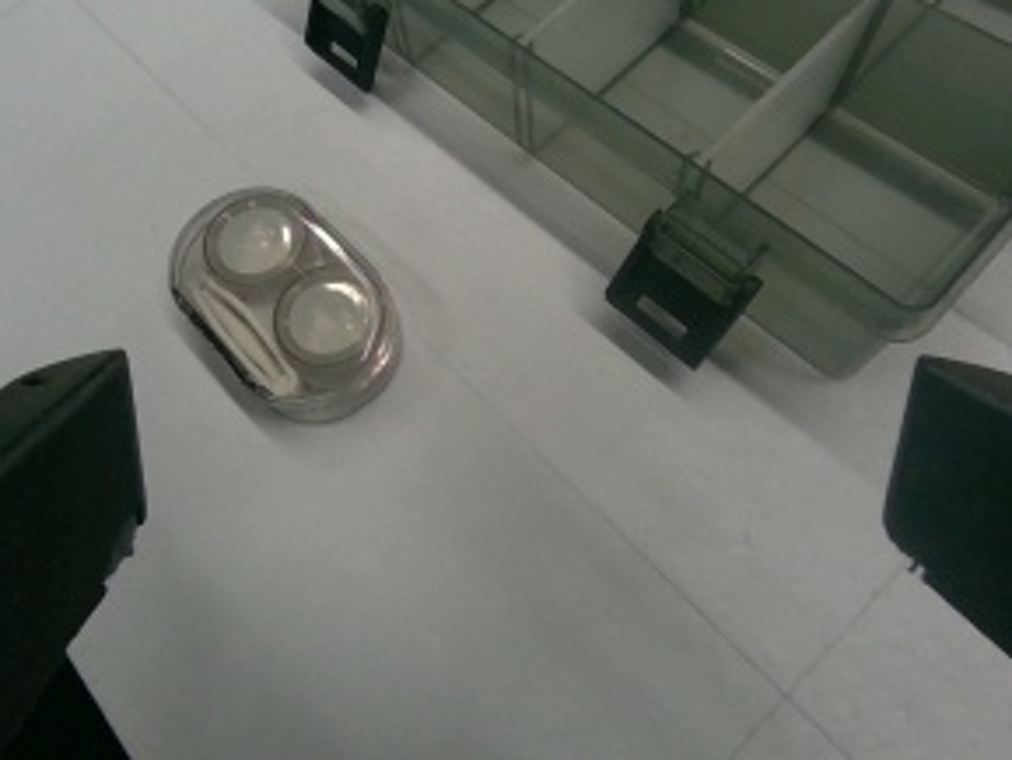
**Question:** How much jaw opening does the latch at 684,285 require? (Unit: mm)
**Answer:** 26

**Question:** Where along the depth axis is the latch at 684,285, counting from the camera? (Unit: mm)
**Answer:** 163

